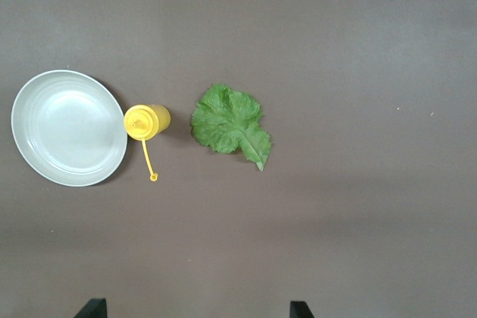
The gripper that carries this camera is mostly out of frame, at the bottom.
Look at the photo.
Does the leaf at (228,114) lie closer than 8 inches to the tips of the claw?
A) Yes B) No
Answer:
B
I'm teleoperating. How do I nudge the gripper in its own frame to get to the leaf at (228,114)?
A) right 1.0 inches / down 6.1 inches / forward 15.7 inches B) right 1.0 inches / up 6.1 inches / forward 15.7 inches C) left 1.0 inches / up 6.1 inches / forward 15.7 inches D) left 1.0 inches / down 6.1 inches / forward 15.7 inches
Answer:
B
